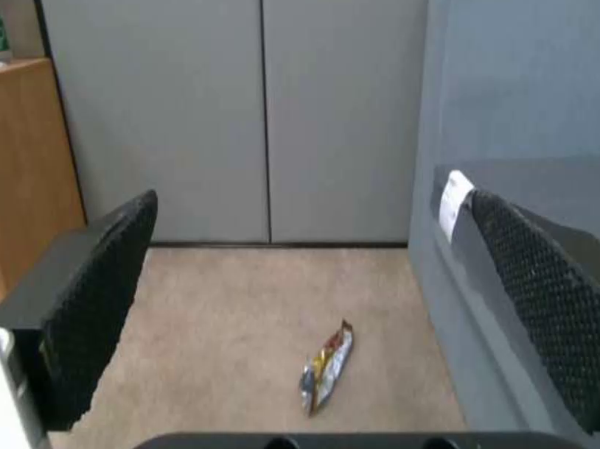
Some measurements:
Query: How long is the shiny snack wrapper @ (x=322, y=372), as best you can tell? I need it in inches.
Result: approx. 7.7 inches
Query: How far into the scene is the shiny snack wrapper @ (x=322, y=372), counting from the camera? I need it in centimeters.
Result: approx. 68.1 centimeters
